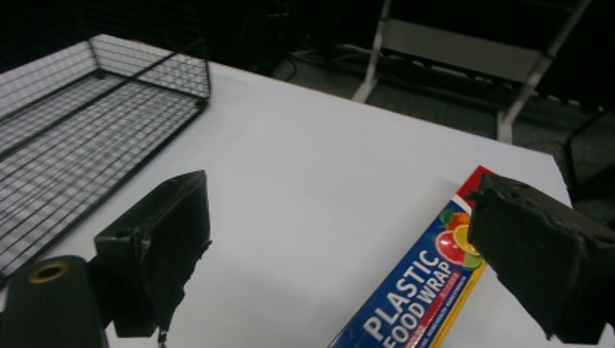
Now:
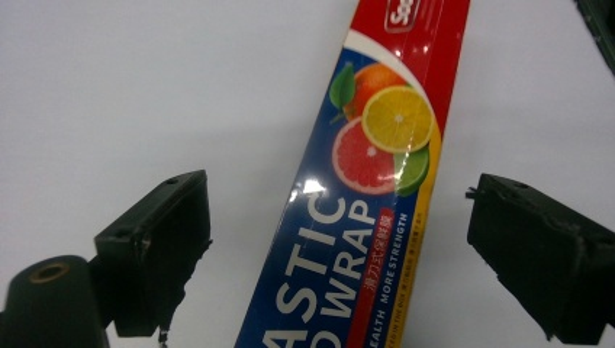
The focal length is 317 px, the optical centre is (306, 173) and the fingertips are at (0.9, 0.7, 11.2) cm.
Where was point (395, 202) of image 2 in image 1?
[461, 271]
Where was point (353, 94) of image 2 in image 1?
[451, 220]
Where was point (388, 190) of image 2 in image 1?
[459, 264]
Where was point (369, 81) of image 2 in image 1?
[460, 219]
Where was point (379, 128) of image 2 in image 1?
[461, 239]
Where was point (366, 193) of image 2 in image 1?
[449, 261]
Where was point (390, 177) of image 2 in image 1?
[461, 259]
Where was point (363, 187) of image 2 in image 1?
[448, 258]
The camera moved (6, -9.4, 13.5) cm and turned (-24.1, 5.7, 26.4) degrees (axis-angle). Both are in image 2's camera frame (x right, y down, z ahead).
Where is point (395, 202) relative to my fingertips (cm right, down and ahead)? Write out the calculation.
In image 1: (461, 271)
Lens distortion: small
Without the rotation = (461, 271) rotated by (24.1, -5.7, -26.4) degrees = (421, 69)
Parallax in y = 69 - 202 = -133 px
Pixels from centre = 69 - 173 = -104 px
Depth = (focal length * move down - pixels from centre * move ahead) / parallax = (317 * (-9.4) - (-104) * 13.5) / (-133) = (-2979.8 - (-1404)) / (-133) = -1575.8 / (-133) = 11.8 cm
Right of the camera = (x - centre x) * depth / focal length = (395 - 306) * 11.8 / 317 = 3.3 cm
Down from the camera = (y - centre y) * depth / focal length = (202 - 173) * 11.8 / 317 = 1.1 cm
From the fingertips = (right, down, depth) - fingertips = (3.3, 1.1, 11.8) - (0.9, 0.7, 11.2) = (2.4, 0.4, 0.6) cm
Between the fingers? maybe
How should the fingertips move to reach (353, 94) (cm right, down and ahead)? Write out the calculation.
In image 1: (451, 220)
Lens distortion: small
Without the rotation = (451, 220) rotated by (24.1, -5.7, -26.4) degrees = (398, 24)
Parallax in y = 24 - 94 = -70 px
Pixels from centre = 24 - 173 = -149 px
Depth = (focal length * move down - pixels from centre * move ahead) / parallax = (317 * (-9.4) - (-149) * 13.5) / (-70) = (-2979.8 - (-2011.5)) / (-70) = -968.3 / (-70) = 13.8 cm
Right of the camera = (x - centre x) * depth / focal length = (353 - 306) * 13.8 / 317 = 2.0 cm
Down from the camera = (y - centre y) * depth / focal length = (94 - 173) * 13.8 / 317 = -3.4 cm
From the fingertips = (right, down, depth) - fingertips = (2.0, -3.4, 13.8) - (0.9, 0.7, 11.2) = (1.1, -4.1, 2.6) cm
Between the fingers? no
